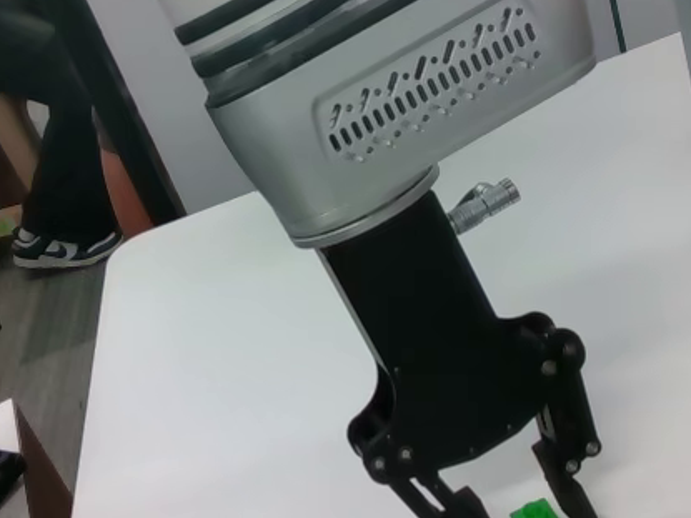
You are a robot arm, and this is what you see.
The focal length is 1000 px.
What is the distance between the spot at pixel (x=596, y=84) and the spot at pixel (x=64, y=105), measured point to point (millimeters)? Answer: 1639 mm
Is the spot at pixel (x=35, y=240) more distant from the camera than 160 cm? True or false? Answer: True
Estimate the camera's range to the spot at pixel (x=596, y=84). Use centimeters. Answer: 68.6 cm
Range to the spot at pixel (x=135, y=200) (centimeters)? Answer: 124.1 cm
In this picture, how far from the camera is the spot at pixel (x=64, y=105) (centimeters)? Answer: 212.0 cm
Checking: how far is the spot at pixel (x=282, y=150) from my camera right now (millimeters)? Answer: 273 mm
